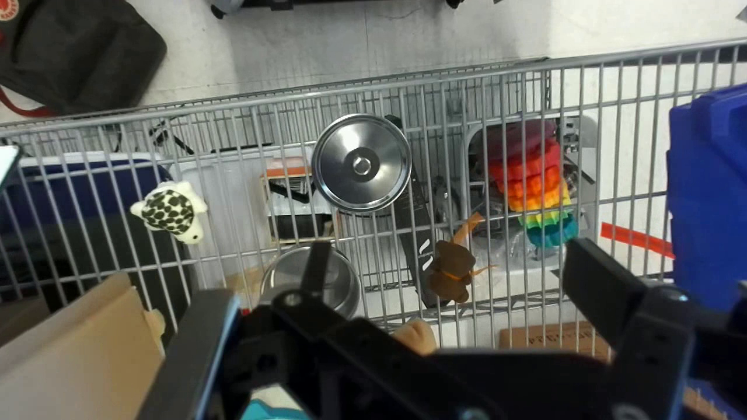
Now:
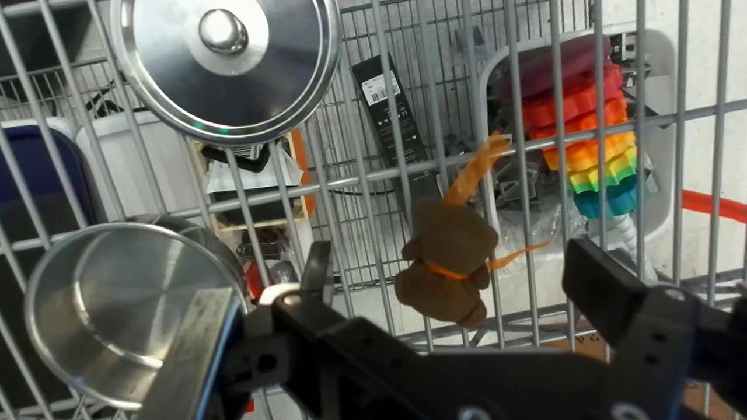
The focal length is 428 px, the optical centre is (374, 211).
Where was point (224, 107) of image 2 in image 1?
[357, 197]
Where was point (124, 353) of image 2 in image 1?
hidden
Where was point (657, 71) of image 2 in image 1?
[589, 144]
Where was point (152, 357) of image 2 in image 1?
hidden
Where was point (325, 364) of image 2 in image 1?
on the gripper
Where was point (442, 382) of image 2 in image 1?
on the gripper
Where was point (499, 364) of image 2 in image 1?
on the gripper
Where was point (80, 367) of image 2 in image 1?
hidden
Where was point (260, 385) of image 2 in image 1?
on the gripper
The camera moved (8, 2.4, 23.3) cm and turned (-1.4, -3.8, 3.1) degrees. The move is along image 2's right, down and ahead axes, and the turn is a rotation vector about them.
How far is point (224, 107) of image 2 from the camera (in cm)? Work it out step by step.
In image 1: (357, 197)
Lens distortion: small
Without the rotation = (357, 197) rotated by (1.4, 3.8, -3.1) degrees = (384, 187)
Shift in x = 384 - 224 = 160 px
Pixels from centre = 384 - 374 = 10 px
Depth = (focal length × move right - pixels from centre × move ahead) / shift = (428 × 8 - 10 × 23.3) / 160 = (3424 - 233) / 160 = 3191 / 160 = 19.9 cm
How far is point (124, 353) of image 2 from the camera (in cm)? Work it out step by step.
In image 1: hidden, so can't triangulate
Depth ≈ 22.8 cm
